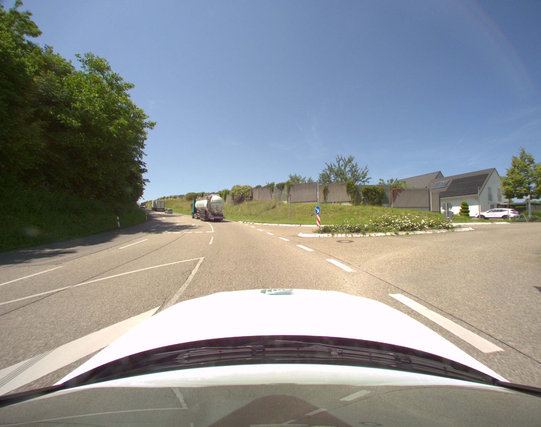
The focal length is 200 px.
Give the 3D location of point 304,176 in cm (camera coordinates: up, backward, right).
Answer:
(732, -4192, 625)

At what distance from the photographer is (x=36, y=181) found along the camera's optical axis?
559 inches

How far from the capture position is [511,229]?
1244 cm

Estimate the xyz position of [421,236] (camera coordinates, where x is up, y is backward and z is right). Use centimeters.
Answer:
(-126, -1057, 771)

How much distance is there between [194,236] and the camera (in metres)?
13.1

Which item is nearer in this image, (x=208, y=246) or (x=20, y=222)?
(x=208, y=246)

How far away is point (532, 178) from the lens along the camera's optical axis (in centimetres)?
2138

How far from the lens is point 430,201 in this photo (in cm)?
2696

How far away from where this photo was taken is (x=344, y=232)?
39.6ft

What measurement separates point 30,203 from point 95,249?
7.53m

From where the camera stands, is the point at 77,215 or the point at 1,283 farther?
the point at 77,215

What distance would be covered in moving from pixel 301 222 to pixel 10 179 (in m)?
21.2

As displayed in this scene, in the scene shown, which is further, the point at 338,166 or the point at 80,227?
the point at 338,166

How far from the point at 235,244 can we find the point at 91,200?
18.8 meters

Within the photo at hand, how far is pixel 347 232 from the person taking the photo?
470 inches

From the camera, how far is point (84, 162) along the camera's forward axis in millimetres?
17523

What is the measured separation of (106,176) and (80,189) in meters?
2.24

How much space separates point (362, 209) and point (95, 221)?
89.0ft

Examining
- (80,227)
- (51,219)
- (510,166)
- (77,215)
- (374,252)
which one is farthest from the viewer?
(510,166)

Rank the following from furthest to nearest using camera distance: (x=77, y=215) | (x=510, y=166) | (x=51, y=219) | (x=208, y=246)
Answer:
(x=510, y=166), (x=77, y=215), (x=51, y=219), (x=208, y=246)

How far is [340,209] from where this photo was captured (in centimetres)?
2633

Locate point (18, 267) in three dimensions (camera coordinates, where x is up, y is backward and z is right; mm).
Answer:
(-1649, -6140, -7761)

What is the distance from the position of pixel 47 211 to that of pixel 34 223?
200cm
